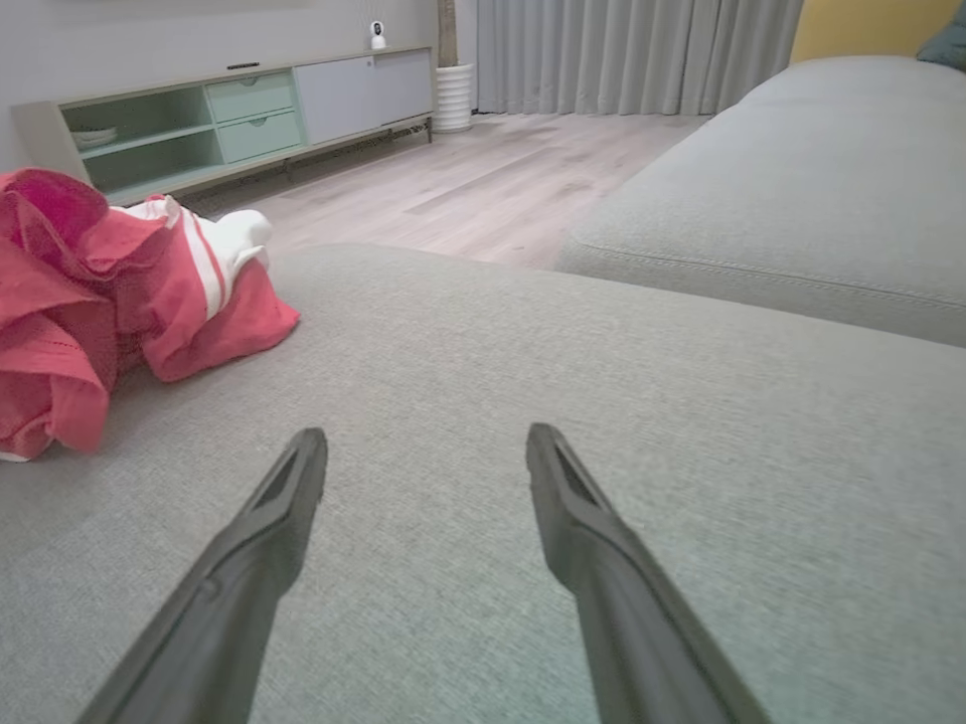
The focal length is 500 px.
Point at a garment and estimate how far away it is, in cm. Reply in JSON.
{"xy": [62, 288], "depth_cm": 23.0}
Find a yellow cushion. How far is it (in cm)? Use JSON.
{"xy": [863, 36], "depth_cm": 176.1}
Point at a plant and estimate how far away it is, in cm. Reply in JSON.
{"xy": [447, 36], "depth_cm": 306.4}
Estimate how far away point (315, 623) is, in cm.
16.1
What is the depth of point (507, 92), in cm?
358.5
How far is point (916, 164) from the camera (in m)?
0.54
